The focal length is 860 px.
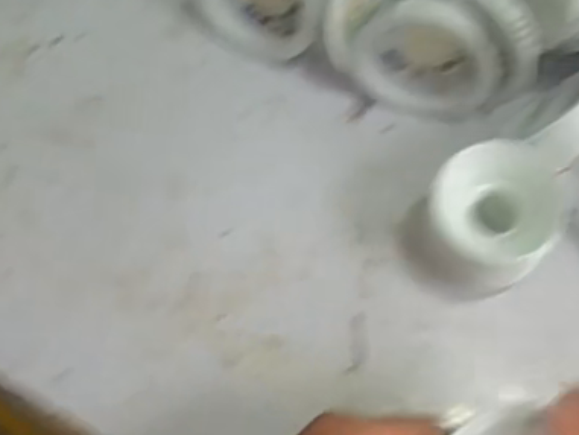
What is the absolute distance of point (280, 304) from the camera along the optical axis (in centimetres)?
42.2

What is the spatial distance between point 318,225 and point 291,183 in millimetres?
26

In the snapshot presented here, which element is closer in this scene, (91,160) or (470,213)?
(470,213)

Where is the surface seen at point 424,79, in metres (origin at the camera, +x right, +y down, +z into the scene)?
(0.073, -0.075, 0.462)

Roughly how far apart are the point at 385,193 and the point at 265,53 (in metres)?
0.100

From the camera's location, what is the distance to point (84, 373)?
410 mm

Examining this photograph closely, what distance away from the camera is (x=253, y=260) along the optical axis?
429 mm

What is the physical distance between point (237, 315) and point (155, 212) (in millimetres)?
67

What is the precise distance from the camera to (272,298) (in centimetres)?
42.3

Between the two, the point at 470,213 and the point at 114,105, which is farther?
the point at 114,105

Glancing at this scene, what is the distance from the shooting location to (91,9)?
479mm

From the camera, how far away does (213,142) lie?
445 mm

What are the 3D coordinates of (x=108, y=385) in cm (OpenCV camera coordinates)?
(-8.3, 7.7, 40.7)

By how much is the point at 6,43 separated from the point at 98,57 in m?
0.052

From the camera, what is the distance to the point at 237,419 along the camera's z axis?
0.403 metres

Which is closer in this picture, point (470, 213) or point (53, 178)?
point (470, 213)

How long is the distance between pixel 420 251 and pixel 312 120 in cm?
8.9

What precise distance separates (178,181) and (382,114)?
11.2 centimetres

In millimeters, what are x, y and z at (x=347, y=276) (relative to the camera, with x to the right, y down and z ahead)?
(28, 28, 424)

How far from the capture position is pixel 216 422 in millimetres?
402

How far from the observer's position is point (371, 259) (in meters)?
0.427
